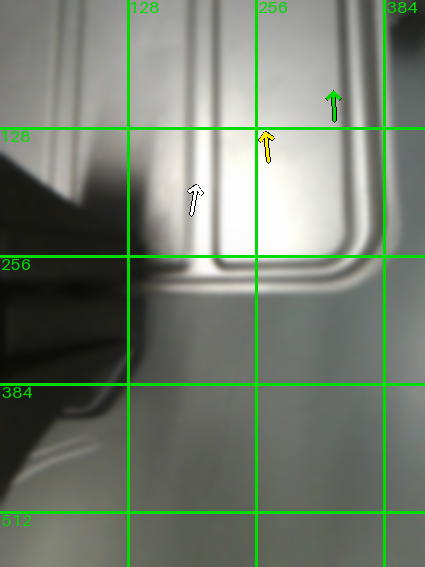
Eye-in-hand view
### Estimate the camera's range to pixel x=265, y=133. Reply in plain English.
I'd estimate 11.8 centimeters.

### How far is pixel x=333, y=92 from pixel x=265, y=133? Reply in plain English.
~2.1 centimeters

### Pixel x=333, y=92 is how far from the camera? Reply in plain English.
Maybe 11.8 centimeters.

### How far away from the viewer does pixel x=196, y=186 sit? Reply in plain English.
Approximately 11.3 centimeters.

